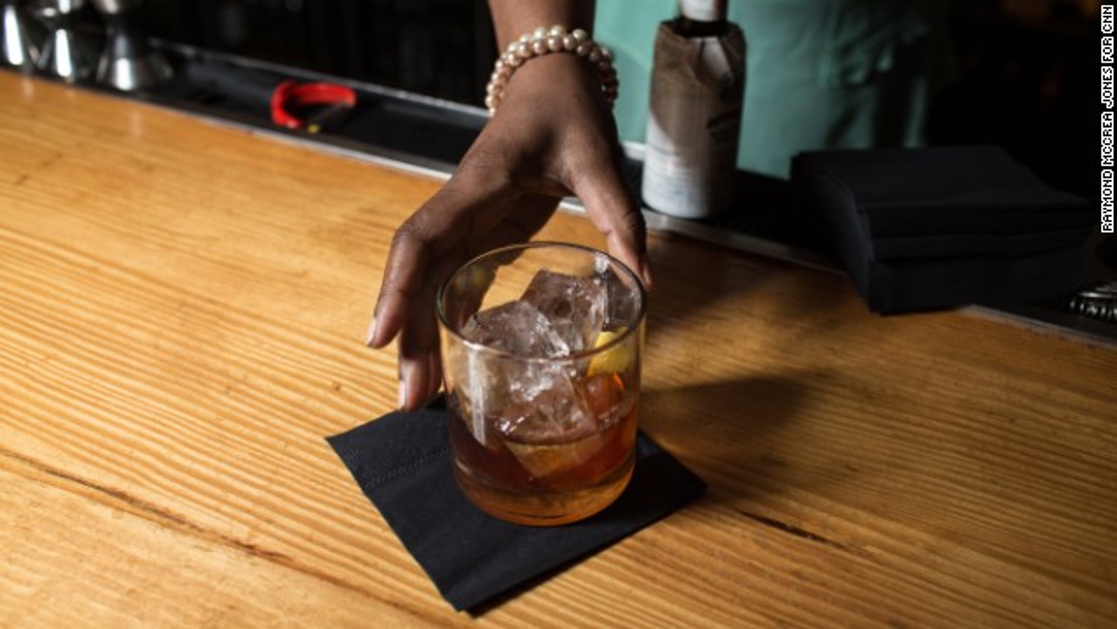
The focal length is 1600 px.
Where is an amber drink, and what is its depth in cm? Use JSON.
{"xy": [543, 380], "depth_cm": 64.7}
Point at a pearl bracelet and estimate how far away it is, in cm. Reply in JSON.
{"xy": [550, 46], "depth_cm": 83.6}
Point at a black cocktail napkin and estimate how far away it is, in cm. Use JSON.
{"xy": [477, 535], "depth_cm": 67.9}
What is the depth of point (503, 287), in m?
0.706
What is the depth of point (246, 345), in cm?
78.9
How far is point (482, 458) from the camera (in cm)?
67.3
